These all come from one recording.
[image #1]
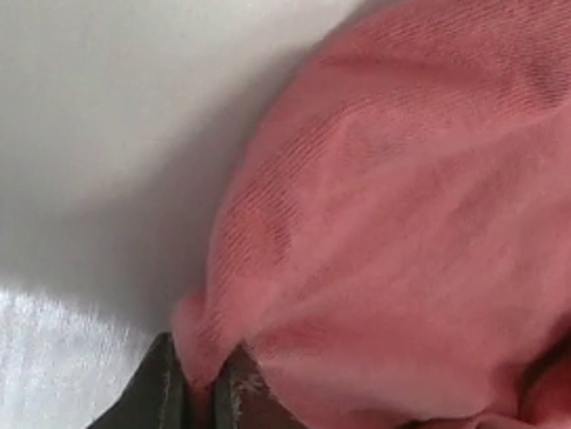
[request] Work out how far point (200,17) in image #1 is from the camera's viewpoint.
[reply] around 121mm
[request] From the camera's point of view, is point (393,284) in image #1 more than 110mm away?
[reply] yep
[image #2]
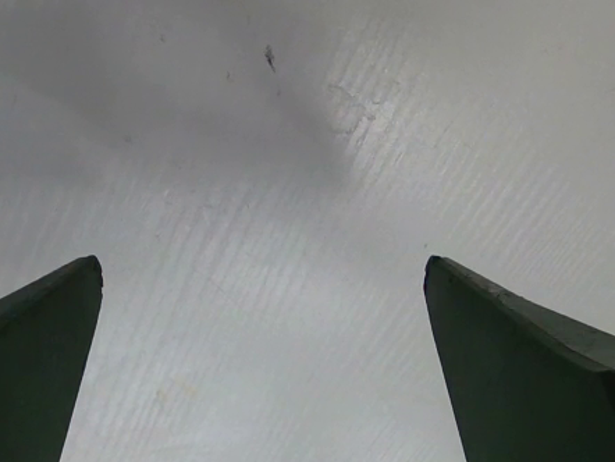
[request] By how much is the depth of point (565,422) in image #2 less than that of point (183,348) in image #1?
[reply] 49mm
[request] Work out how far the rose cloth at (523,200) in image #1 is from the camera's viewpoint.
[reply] around 173mm
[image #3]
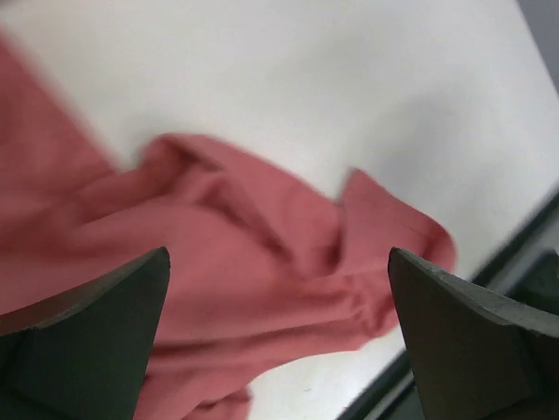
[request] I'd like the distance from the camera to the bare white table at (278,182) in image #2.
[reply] around 182mm
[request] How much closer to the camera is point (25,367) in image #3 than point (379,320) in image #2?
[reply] 147mm
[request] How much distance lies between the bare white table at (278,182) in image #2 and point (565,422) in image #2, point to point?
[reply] around 117mm
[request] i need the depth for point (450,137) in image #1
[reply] around 144mm
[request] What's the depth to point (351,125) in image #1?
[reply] around 133mm
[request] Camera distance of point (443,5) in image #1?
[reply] around 133mm
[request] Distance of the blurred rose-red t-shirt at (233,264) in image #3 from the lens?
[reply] around 294mm
